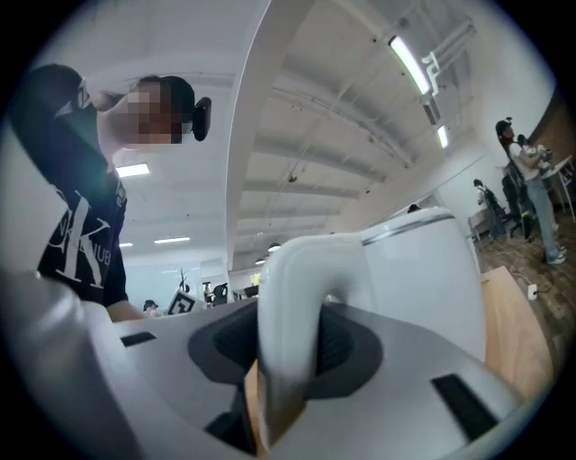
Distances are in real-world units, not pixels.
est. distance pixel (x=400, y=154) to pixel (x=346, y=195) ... 2.86 metres
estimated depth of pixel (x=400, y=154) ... 3.38 metres
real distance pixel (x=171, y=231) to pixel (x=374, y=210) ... 9.08 metres
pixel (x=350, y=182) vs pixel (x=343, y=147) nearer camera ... pixel (x=343, y=147)
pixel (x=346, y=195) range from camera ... 5.88 metres
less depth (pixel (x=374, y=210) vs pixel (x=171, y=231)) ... pixel (x=171, y=231)
